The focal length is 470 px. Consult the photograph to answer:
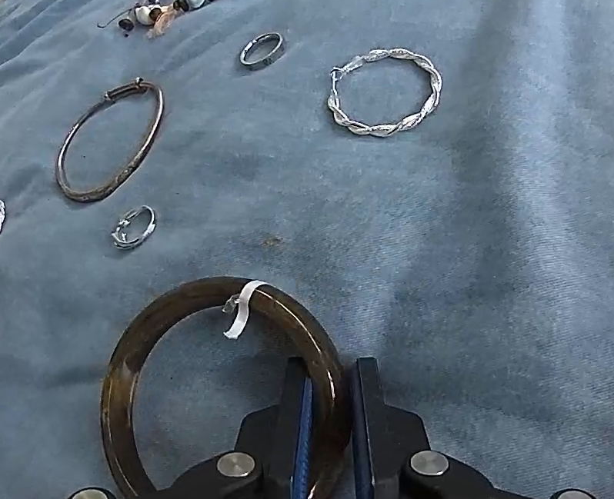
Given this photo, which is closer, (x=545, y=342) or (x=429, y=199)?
(x=545, y=342)

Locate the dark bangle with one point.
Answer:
(219, 387)

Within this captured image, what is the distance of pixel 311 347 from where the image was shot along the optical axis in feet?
0.369

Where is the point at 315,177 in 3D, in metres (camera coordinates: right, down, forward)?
(0.002, -0.022, 0.145)

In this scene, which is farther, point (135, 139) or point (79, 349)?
point (135, 139)

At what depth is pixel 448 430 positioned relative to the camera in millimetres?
98

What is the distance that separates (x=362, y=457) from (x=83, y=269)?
14.0 centimetres

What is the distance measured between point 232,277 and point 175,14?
17.9 centimetres

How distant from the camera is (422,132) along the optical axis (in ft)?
0.450

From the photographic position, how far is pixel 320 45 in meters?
0.176

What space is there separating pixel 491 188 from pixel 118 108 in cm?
18.4

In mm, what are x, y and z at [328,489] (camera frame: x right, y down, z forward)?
(5, 56, 100)

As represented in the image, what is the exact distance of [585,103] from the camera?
122 millimetres

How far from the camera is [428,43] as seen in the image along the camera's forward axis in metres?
0.155

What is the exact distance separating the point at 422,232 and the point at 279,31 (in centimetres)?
12.2

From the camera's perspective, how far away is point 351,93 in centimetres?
15.7

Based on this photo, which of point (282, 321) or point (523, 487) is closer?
point (523, 487)

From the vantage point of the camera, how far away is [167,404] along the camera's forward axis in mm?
130
